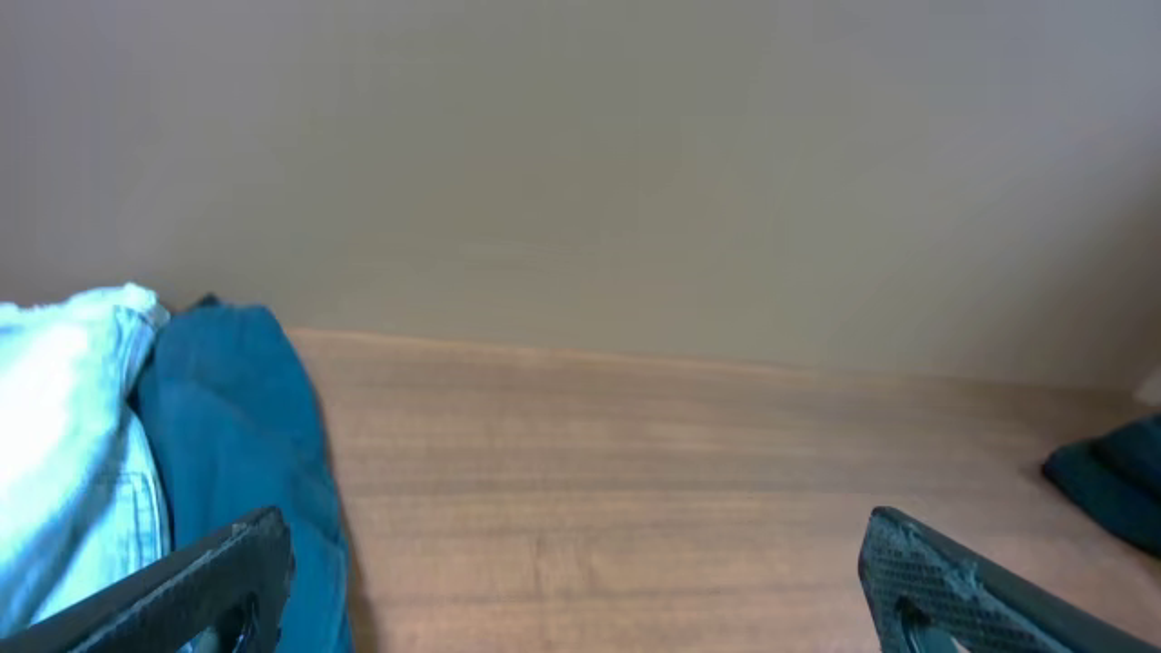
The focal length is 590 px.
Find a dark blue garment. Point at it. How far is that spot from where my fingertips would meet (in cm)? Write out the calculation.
Where the fingertips would meet: pixel (575, 536), depth: about 9.5 cm
Dark blue garment: pixel (227, 409), depth: about 37.6 cm
Ahead = object depth - fingertip depth = 37.6 - 9.5 = 28.1 cm
Right of the fingertips: about -22.7 cm
Down from the fingertips: about 1.9 cm
Total distance = sqrt(ahead^2 + right^2 + down^2) = sqrt(28.1^2 + (-22.7)^2 + 1.9^2) = 36.2 cm
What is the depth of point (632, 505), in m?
0.452
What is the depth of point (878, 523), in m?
0.091
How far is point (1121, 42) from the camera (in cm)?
59.4
